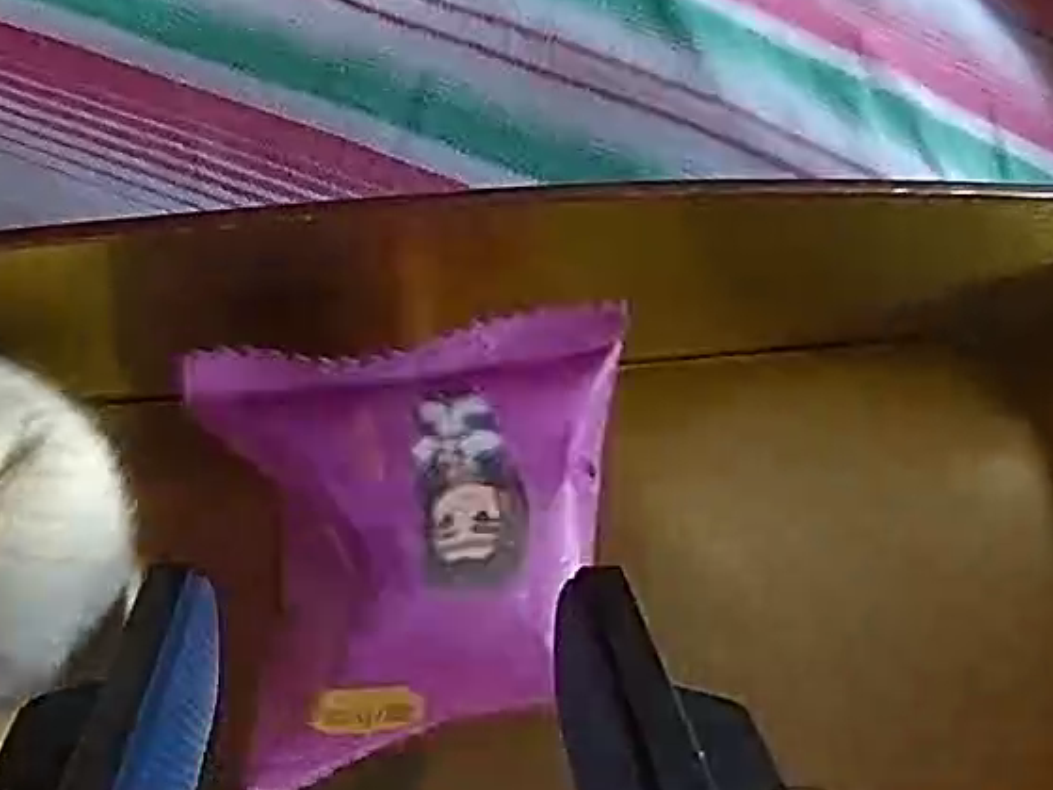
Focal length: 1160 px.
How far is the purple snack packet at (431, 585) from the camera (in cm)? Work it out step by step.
Actual size ≈ 4.7 cm
Endpoints: (402, 352), (448, 721)
Size in pixels = √((448 - 402)² + (721 - 352)²) = 372 px
Distance = focal length · actual size / size in pixels = 1160 · 4.7 / 372 = 14.7 cm
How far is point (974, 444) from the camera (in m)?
0.20
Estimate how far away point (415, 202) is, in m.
0.14
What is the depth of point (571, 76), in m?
0.21
